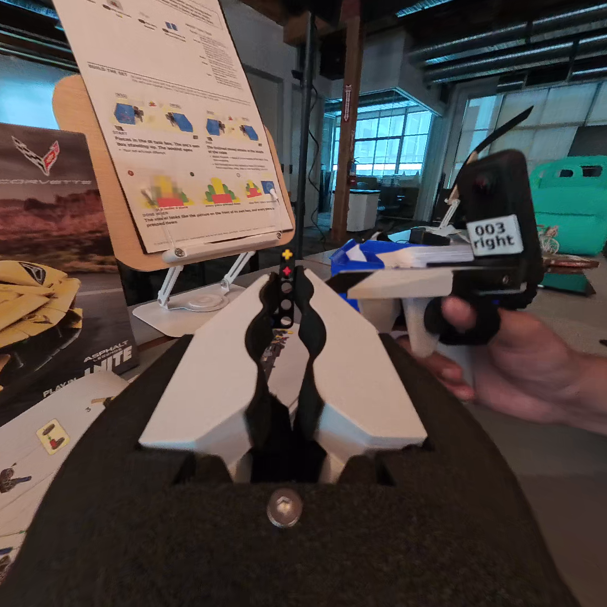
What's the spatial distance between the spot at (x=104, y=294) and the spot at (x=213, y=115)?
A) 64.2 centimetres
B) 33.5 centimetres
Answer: B) 33.5 centimetres
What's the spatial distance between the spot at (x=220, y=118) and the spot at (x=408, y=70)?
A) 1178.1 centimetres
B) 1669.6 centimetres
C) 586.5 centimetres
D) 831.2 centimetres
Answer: C) 586.5 centimetres
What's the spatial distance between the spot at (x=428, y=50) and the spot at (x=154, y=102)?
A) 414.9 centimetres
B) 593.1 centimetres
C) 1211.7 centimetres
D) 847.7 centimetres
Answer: B) 593.1 centimetres
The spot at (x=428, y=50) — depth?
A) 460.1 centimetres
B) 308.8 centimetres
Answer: A) 460.1 centimetres
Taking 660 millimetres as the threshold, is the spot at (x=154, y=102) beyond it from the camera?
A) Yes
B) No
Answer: B) No
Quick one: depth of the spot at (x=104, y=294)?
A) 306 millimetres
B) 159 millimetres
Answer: A) 306 millimetres
